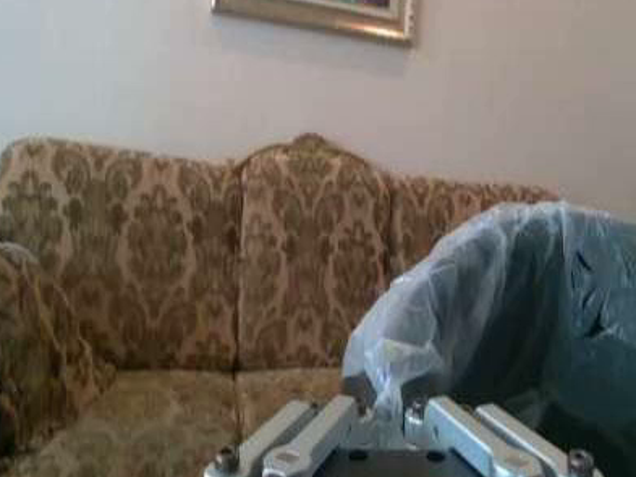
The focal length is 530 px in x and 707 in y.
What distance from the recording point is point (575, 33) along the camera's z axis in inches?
91.07

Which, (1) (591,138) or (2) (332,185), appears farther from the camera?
(1) (591,138)

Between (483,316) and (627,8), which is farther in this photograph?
(627,8)

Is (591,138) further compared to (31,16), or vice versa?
(591,138)

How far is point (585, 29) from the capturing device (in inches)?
91.43

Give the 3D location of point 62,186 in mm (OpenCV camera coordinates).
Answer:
(-773, -120, 1640)

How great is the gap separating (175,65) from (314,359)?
3.159 feet

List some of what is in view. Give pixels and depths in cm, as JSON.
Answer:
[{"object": "bag", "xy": [610, 356], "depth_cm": 23.3}]

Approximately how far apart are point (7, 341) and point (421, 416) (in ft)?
4.074

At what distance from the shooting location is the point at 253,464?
0.147 m

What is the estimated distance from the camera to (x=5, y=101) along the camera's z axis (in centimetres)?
186.9

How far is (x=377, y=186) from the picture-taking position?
1.883m

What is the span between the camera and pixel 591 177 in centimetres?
238.3

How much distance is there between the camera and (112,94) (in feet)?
6.348

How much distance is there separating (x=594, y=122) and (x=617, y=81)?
0.642 ft

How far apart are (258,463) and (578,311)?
167mm

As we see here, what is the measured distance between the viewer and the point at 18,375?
1197mm

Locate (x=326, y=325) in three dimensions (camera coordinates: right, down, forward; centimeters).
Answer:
(2.7, 21.8, 178.0)
